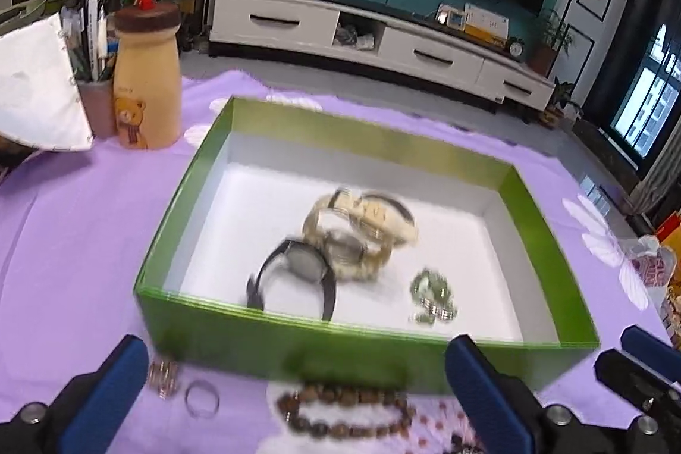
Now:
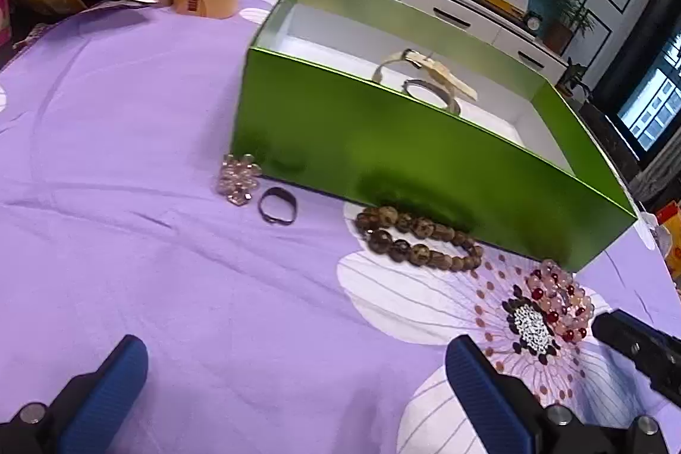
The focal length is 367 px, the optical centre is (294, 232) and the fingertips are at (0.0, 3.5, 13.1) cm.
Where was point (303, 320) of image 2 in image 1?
out of view
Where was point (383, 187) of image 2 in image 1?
[307, 364]
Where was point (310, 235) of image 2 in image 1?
[232, 425]
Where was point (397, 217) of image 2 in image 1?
[322, 391]
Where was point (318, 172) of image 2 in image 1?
[241, 357]
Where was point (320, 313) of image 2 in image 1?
out of view
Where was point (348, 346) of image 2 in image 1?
out of view
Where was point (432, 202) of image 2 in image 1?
[360, 369]
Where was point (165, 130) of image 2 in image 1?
[101, 318]
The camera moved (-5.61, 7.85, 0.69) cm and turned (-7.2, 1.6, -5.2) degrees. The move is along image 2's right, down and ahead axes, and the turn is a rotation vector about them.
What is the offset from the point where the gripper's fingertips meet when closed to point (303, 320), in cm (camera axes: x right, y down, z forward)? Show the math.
Match in image 1: out of view, so can't triangulate
Depth ≈ 15.5 cm
Right of the camera = (x - centre x) · depth / focal length = (303 - 294) · 15.5 / 367 = 0.4 cm
Down from the camera = (y - centre y) · depth / focal length = (320 - 232) · 15.5 / 367 = 3.7 cm
From the fingertips = (right, down, depth) - fingertips = (0.4, 3.7, 15.5) - (0.0, 3.5, 13.1) = (0.4, 0.2, 2.4) cm
Would closing now pinch that exact spot? no
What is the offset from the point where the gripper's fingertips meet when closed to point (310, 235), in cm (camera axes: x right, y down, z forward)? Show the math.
Match in image 1: (232, 425)
Lens distortion: too large to triangulate
Depth ≈ 18.4 cm
Right of the camera = (x - centre x) · depth / focal length = (310 - 294) · 18.4 / 367 = 0.8 cm
Down from the camera = (y - centre y) · depth / focal length = (235 - 232) · 18.4 / 367 = 0.2 cm
From the fingertips = (right, down, depth) - fingertips = (0.8, 0.2, 18.4) - (0.0, 3.5, 13.1) = (0.8, -3.3, 5.3) cm
Would closing now pinch that exact spot? no
